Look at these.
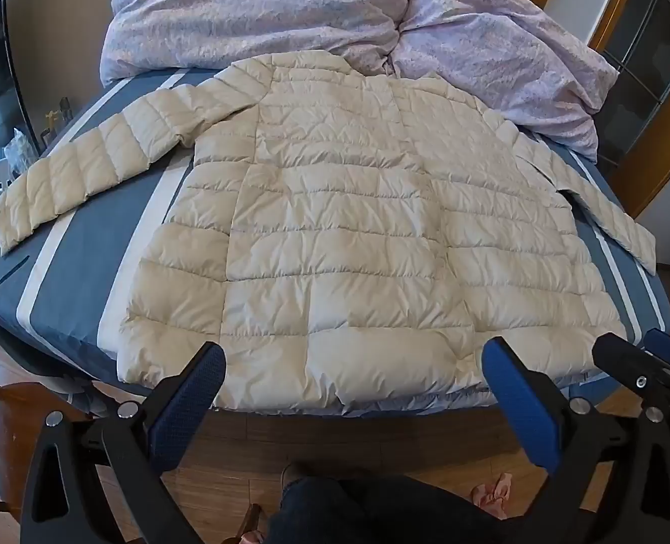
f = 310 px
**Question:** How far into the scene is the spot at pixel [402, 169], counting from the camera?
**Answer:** about 334mm

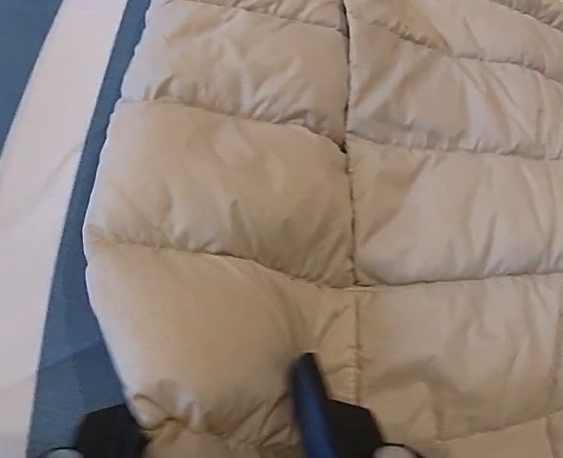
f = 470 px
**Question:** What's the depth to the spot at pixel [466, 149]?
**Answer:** about 159mm

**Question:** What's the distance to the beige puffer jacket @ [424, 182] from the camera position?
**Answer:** about 151mm

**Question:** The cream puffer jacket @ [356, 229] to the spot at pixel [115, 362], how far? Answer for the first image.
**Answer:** about 258mm

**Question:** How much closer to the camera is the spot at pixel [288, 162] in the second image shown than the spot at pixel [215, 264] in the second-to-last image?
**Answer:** 112mm

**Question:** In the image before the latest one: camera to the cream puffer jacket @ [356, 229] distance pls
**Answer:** about 282mm

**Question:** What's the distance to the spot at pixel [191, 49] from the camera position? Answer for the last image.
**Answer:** about 145mm

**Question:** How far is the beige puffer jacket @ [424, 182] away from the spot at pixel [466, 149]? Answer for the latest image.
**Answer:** about 24mm

